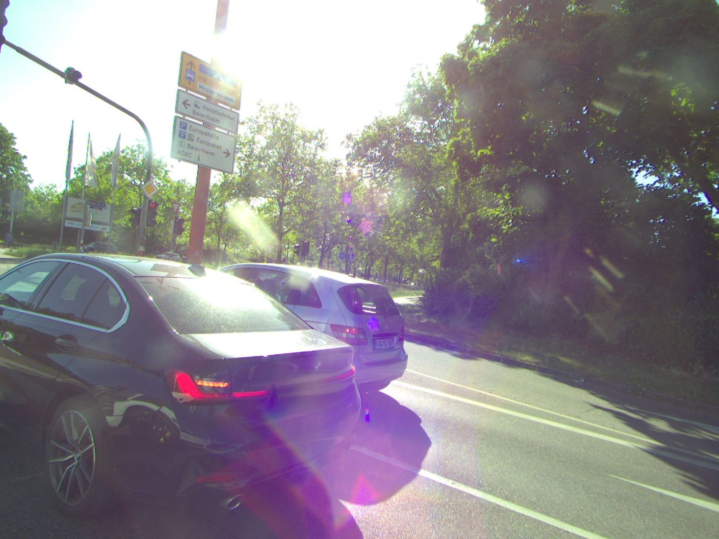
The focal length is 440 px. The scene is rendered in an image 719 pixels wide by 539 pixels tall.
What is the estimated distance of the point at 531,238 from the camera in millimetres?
13097

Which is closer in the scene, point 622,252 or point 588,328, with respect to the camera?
point 588,328

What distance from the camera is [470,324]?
1549 centimetres

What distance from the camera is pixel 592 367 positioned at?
10899 mm

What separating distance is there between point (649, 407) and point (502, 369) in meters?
2.93

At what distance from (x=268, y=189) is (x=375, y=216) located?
903 centimetres

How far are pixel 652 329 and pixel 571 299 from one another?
9.46 feet

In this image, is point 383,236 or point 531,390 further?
point 383,236

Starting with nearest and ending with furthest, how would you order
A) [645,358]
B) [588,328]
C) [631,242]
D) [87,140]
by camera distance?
[645,358] < [588,328] < [631,242] < [87,140]

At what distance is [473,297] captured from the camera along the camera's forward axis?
610 inches

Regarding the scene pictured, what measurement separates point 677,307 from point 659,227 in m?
3.58

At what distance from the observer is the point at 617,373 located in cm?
1029

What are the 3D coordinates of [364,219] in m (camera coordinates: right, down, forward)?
(0.38, -3.73, 34.96)

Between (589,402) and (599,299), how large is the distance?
652cm

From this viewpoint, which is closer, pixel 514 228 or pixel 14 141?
pixel 514 228

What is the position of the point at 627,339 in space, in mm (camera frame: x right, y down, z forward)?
(7194, 1813, 11986)

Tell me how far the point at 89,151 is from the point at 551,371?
126ft

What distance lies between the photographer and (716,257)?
45.0ft

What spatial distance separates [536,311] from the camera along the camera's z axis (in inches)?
562

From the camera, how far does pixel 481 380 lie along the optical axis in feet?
27.6

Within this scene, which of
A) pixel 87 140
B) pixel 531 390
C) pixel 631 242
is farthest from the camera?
pixel 87 140

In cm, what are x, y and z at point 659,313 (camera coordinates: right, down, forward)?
(833, 118, 1242)

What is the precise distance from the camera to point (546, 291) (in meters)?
14.9
